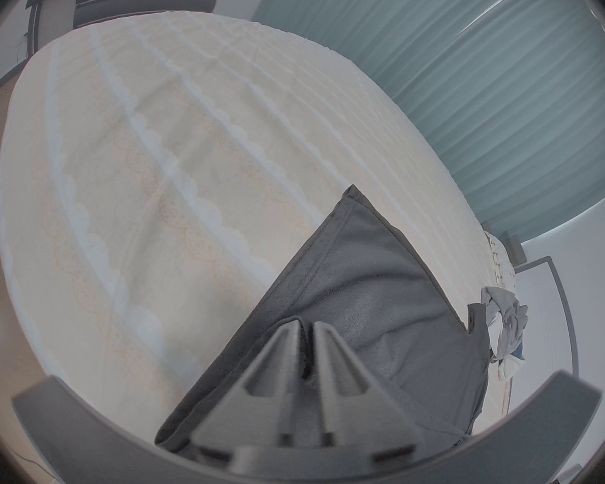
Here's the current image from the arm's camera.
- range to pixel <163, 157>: 11.3 centimetres
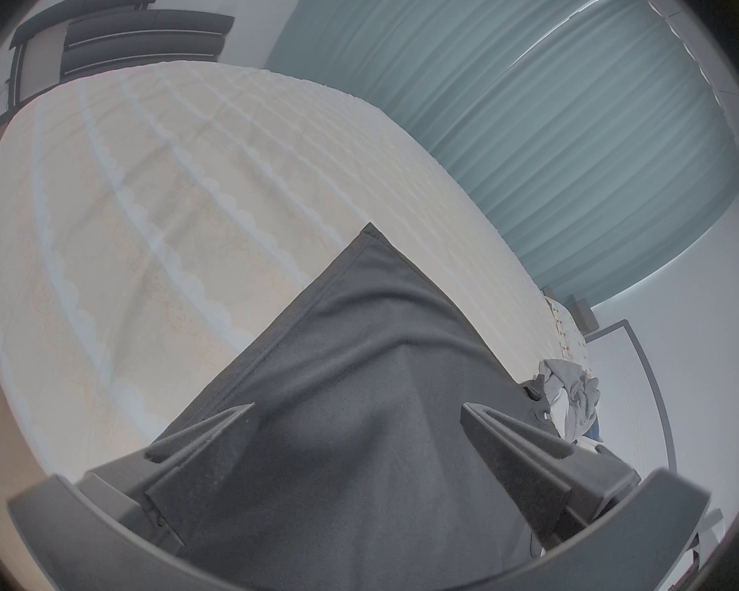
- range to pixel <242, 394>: 11.3 centimetres
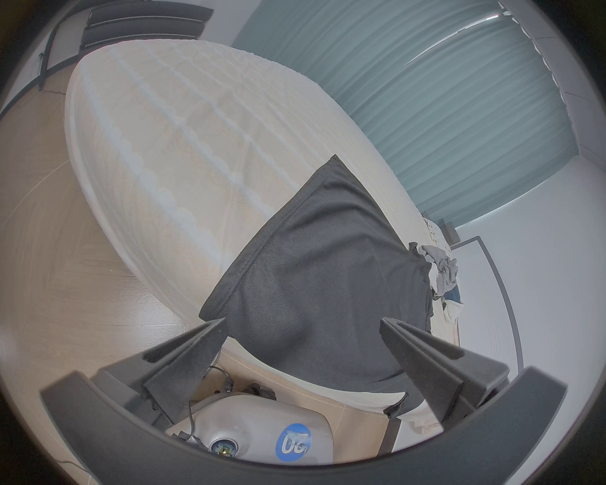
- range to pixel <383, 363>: 21.3 centimetres
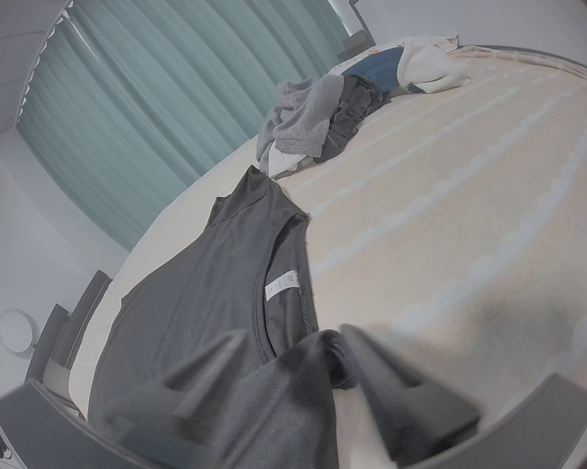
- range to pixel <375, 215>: 16.6 centimetres
